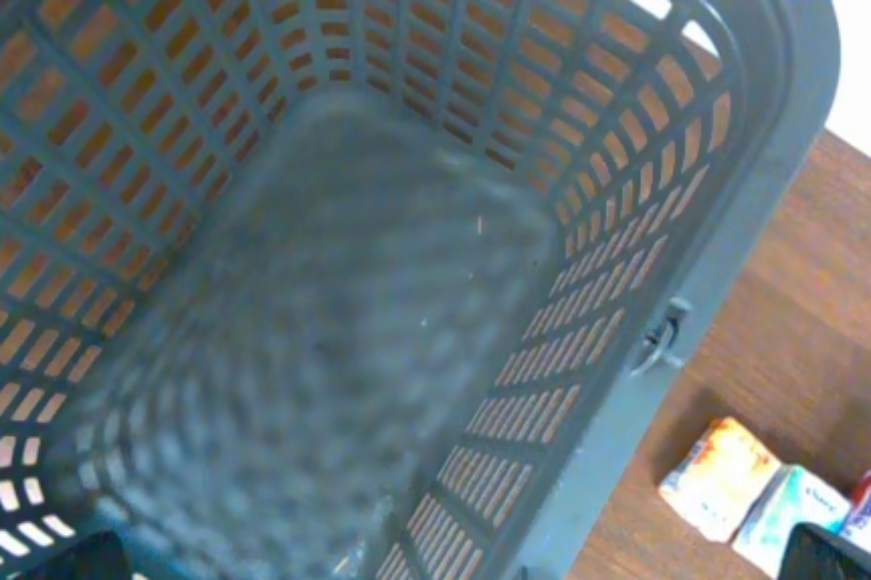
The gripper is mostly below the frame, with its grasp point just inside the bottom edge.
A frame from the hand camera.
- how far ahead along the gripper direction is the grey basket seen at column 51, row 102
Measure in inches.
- Roughly 9.4 in.
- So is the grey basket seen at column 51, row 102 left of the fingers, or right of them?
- Left, that's it.
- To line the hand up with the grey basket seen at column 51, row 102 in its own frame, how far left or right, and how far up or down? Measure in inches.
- It's 7.3 in left and 1.4 in up.
